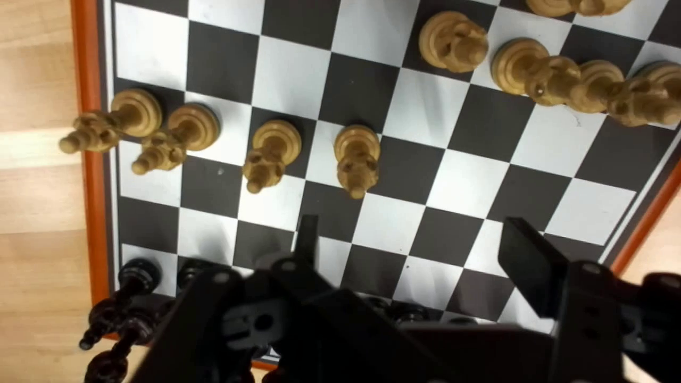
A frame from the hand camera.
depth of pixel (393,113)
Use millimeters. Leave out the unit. 229
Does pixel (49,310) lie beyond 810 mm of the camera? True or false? False
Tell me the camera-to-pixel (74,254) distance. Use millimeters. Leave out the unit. 309
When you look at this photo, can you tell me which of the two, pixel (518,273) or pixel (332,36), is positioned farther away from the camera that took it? pixel (332,36)
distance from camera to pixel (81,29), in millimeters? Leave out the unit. 227
